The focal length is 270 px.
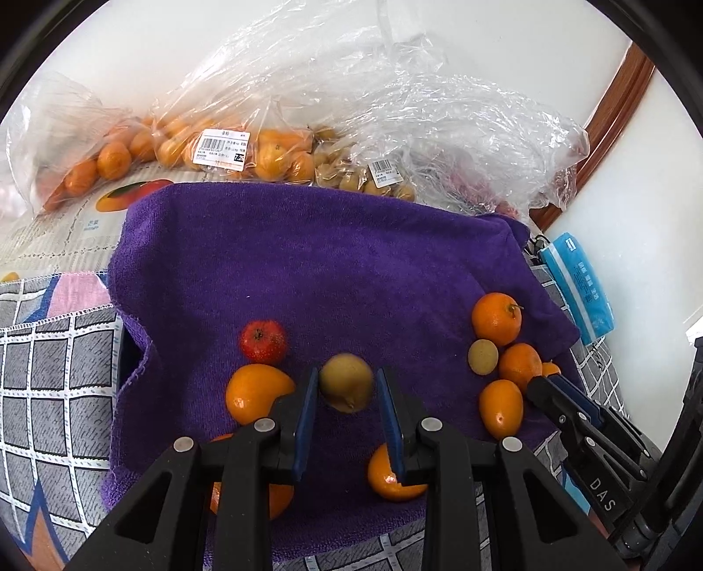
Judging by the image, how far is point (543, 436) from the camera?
0.131 m

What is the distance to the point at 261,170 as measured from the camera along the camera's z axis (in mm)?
207

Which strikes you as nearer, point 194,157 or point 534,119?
point 534,119

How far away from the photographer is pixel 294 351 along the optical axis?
147mm

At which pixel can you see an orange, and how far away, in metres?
[257, 393], 0.103 metres

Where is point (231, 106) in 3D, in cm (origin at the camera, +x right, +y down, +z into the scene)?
(-10.5, -18.2, 18.2)

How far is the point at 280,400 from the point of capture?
0.092 metres

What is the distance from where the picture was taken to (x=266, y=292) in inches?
6.33

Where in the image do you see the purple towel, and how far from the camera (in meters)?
(307, 264), 0.182 meters

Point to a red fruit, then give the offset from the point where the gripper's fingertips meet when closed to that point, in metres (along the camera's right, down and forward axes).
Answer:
[262,341], offset (-0.040, -0.017, -0.007)

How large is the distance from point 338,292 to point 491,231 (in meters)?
0.189

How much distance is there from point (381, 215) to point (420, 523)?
0.220 m

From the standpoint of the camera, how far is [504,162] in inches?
8.77

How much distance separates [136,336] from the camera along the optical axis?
86mm

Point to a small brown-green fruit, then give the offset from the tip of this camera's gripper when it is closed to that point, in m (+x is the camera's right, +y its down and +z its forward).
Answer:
(346,388), offset (0.000, 0.001, -0.018)

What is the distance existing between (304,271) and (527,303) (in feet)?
0.712

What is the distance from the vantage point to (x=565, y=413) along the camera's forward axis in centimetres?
11.0

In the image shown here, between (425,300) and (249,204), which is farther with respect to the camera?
(425,300)

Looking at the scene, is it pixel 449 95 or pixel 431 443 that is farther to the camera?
pixel 449 95

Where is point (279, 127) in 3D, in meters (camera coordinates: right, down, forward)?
(-0.063, -0.165, 0.207)

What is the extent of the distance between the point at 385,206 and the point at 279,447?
7.40 inches
